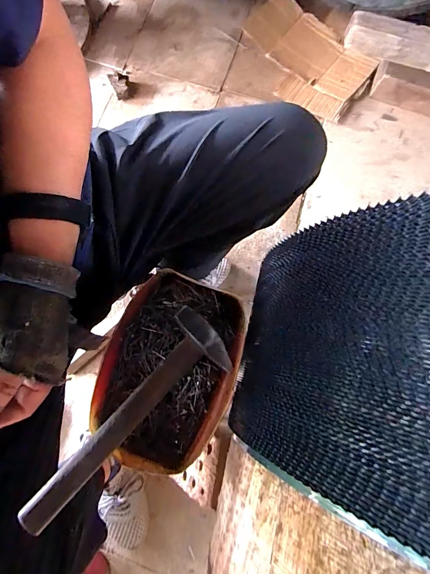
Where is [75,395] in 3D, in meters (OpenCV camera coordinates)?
(-0.342, 0.252, 0.774)

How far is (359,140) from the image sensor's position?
97.0 centimetres

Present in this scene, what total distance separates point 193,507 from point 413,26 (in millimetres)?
1226

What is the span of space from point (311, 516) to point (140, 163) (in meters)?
0.401

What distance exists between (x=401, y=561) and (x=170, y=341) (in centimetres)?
24.4

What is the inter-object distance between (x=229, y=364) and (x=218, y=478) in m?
0.253

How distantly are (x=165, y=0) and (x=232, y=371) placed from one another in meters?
1.213

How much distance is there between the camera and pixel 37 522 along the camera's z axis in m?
0.301

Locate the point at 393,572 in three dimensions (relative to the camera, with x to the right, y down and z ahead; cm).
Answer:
(9.7, 16.0, 21.8)

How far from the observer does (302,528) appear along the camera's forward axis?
265mm

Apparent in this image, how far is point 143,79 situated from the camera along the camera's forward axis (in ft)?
3.075

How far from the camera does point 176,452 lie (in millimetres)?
388

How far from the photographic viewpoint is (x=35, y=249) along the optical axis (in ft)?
0.881

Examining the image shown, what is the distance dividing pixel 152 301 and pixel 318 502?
246 mm

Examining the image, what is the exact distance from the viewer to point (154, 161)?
425 mm

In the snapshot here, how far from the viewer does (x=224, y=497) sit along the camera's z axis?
15.13 inches

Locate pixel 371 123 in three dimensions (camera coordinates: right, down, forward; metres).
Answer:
(0.420, -0.462, 0.979)

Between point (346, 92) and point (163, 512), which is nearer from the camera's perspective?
point (163, 512)

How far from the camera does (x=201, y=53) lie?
976 mm

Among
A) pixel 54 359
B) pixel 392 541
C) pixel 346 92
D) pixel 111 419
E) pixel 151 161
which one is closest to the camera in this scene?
pixel 392 541

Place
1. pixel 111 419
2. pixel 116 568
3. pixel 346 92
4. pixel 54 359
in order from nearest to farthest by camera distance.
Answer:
pixel 54 359, pixel 111 419, pixel 116 568, pixel 346 92

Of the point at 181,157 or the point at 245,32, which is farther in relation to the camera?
the point at 245,32

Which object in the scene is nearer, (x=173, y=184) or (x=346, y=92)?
(x=173, y=184)
